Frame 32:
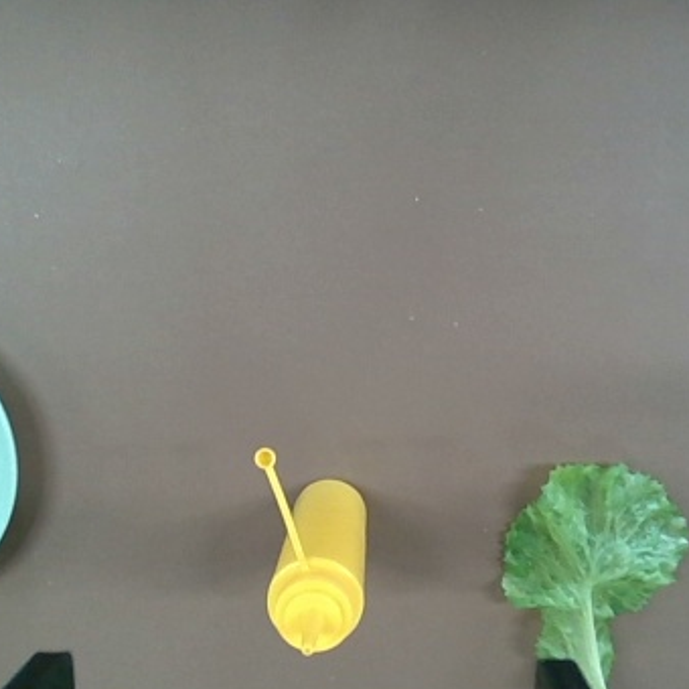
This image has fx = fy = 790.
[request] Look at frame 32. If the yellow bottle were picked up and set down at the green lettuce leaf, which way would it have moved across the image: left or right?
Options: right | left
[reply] right
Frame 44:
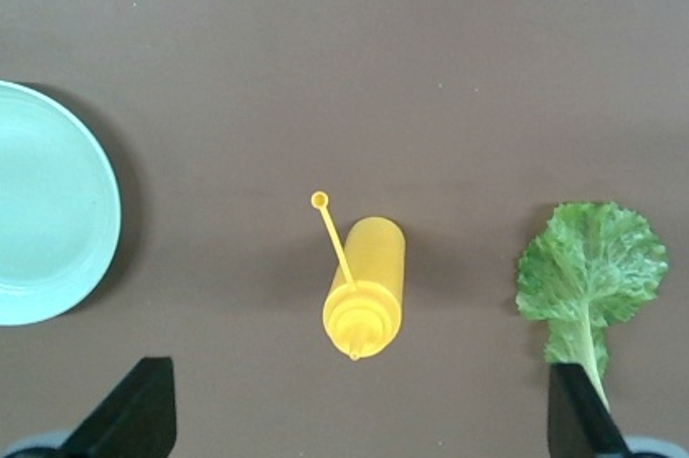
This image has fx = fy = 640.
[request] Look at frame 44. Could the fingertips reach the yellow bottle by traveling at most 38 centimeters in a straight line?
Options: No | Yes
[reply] Yes
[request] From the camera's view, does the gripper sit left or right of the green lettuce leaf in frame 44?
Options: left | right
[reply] left
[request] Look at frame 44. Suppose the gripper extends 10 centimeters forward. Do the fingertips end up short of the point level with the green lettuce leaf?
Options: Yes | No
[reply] Yes
